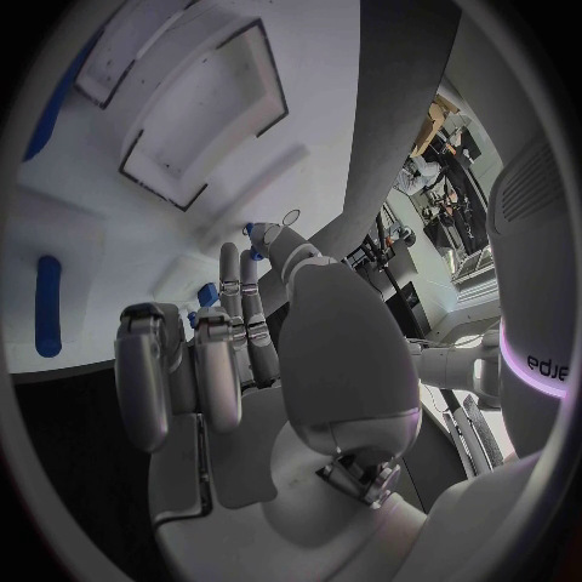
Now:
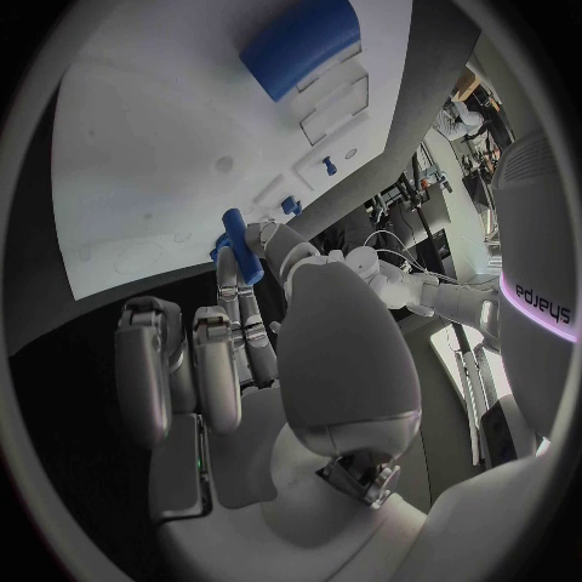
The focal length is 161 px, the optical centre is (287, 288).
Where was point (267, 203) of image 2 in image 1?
[172, 295]
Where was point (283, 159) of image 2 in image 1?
[169, 236]
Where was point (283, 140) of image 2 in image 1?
[150, 206]
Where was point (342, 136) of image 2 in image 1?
[266, 189]
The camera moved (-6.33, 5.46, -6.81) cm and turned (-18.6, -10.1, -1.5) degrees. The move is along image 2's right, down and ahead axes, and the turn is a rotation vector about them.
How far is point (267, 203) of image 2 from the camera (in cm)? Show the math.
Match in image 1: (172, 295)
Lens distortion: too large to triangulate
Depth: about 22.4 cm
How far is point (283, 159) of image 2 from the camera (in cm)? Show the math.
Match in image 1: (169, 236)
Lens distortion: too large to triangulate
Depth: about 16.4 cm
